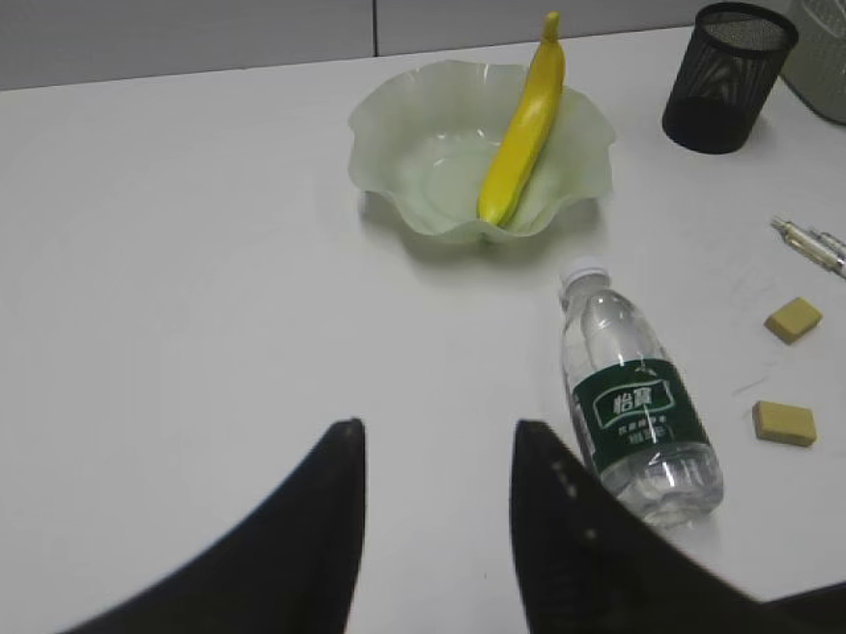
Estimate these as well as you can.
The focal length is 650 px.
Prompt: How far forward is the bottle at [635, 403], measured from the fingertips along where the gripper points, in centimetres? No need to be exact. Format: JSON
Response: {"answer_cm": 22}

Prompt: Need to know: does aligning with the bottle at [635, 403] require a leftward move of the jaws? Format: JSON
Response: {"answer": false}

